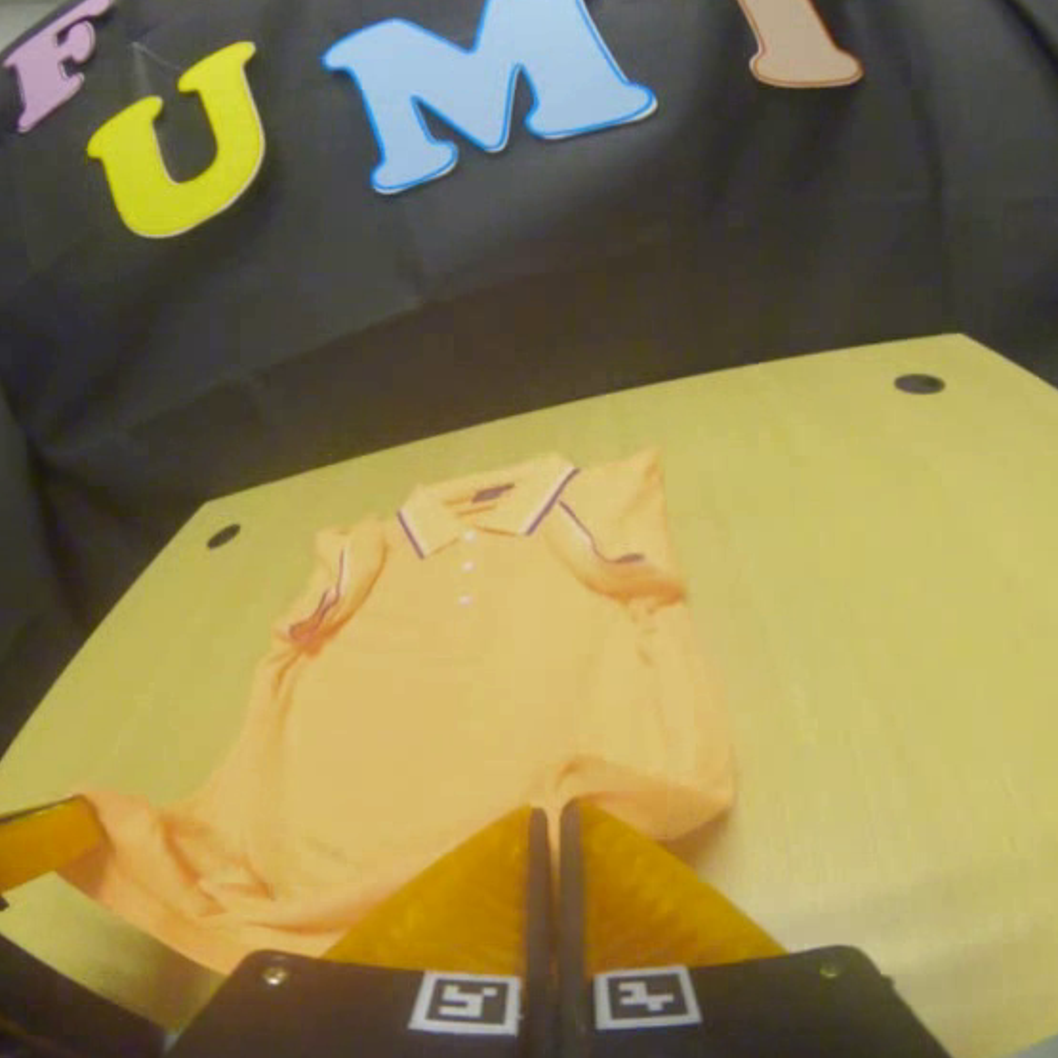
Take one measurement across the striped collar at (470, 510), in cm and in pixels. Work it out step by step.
True span ≈ 15.8 cm
Opposite edges: (401, 528), (568, 486)
Span in pixels = sqrt((568 - 401)^2 + (528 - 486)^2) = 172 px
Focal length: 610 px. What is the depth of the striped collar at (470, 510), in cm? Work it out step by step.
Distance = focal length * true span / span in pixels = 610 * 15.8 / 172 = 56.0 cm
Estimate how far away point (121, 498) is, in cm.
82.5
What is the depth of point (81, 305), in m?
0.635
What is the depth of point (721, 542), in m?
0.407
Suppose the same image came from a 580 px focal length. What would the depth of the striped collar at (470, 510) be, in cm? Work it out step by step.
Distance = focal length * true span / span in pixels = 580 * 15.8 / 172 = 53.3 cm
